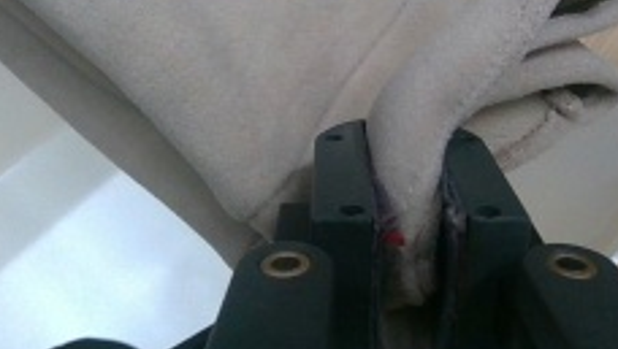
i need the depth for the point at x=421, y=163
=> roughly 0.092 m
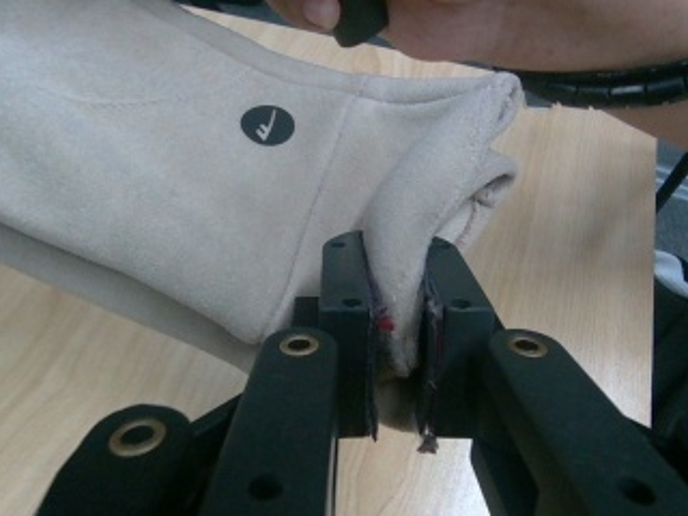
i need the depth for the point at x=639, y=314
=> roughly 0.281 m
